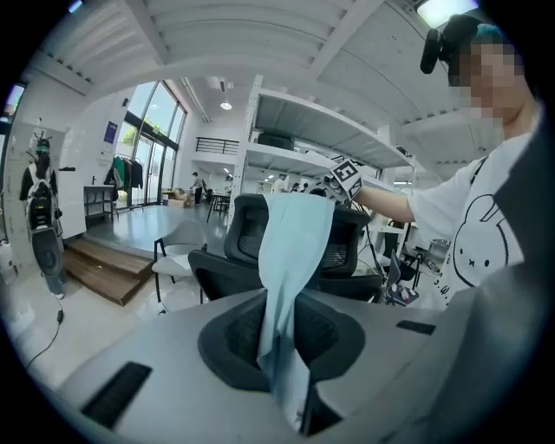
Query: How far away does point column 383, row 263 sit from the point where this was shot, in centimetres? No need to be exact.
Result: About 128 cm.
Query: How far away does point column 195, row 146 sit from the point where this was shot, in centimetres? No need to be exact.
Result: About 559 cm.
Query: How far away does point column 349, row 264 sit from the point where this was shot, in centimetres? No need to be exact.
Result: About 29 cm.
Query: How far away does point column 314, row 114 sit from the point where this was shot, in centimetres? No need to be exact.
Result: About 86 cm.
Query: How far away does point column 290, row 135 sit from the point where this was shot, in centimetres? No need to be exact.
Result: About 91 cm.
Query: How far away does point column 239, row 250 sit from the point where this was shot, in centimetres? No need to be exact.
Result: About 29 cm.
